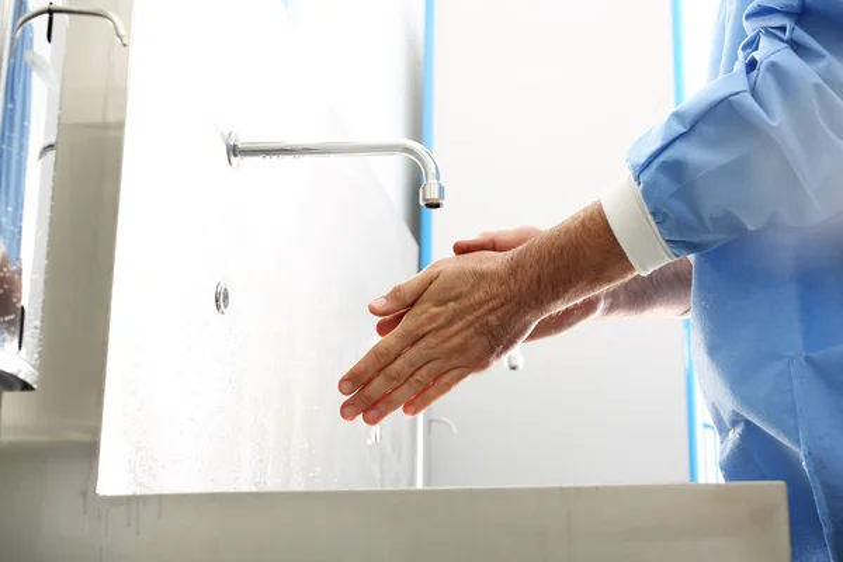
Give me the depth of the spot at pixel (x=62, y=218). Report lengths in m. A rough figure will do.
About 1.2 meters from the camera.
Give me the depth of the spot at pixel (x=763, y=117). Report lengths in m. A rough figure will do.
About 1.2 meters from the camera.
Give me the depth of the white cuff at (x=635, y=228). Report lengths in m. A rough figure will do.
About 1.2 meters from the camera.
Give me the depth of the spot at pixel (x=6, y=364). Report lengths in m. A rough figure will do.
About 1.0 meters from the camera.
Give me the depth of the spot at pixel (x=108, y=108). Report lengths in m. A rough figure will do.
About 1.2 meters from the camera.
